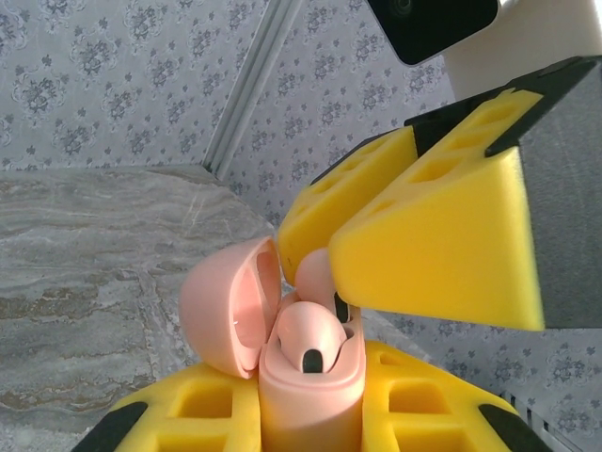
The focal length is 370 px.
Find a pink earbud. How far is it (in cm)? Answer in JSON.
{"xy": [312, 336], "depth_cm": 6.6}
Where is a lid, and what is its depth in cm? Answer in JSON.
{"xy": [230, 294], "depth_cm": 6.4}
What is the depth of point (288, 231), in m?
0.096
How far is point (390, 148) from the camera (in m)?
0.113
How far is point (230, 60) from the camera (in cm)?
71.4
